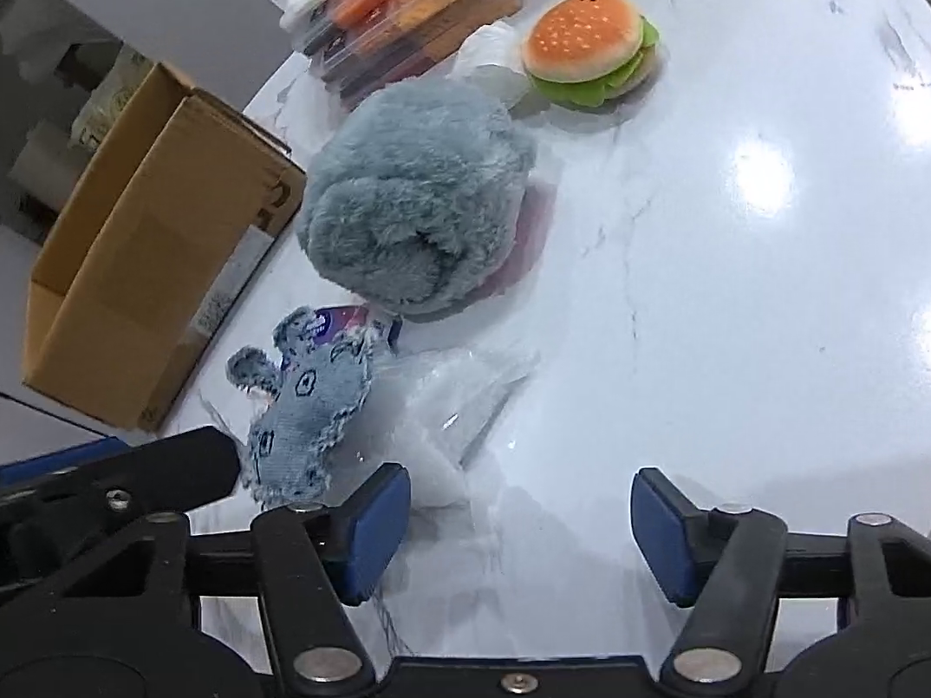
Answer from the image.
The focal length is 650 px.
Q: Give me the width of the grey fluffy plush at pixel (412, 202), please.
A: About 7.4 cm
